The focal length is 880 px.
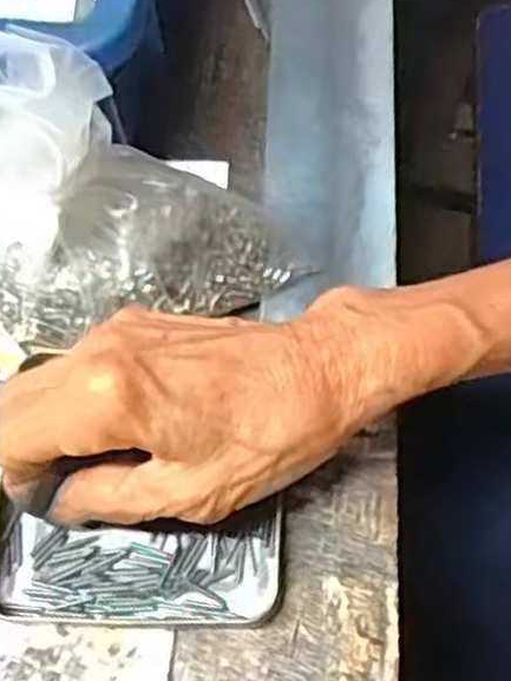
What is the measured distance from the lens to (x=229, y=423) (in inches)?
9.81

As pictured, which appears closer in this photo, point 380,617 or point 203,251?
point 380,617

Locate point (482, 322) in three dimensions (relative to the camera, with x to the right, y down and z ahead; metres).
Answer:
(0.069, -0.005, 0.268)

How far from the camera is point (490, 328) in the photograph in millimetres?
267

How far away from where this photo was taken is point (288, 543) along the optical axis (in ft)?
0.968

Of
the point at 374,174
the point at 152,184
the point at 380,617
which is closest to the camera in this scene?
the point at 380,617

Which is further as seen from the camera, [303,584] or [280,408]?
[303,584]

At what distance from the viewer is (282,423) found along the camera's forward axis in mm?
250

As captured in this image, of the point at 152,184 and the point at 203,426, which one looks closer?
the point at 203,426

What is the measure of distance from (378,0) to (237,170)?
109 millimetres

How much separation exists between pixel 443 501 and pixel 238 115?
0.199 metres

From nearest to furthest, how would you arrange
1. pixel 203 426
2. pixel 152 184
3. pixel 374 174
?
pixel 203 426 → pixel 152 184 → pixel 374 174

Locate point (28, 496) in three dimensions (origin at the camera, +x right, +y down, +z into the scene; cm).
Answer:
(-7.3, 5.0, 28.3)

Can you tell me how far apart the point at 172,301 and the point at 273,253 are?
0.041 m

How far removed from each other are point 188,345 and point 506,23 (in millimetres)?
1024

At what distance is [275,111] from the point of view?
15.09 inches

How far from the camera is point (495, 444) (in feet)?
1.361

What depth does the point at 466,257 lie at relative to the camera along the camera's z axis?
3.654ft

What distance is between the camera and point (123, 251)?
311 mm

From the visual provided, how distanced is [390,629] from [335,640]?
0.71 inches

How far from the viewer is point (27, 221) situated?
1.029ft

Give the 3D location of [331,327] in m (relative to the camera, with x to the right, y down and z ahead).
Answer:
(0.023, -0.004, 0.268)

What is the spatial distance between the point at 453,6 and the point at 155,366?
128.6 centimetres
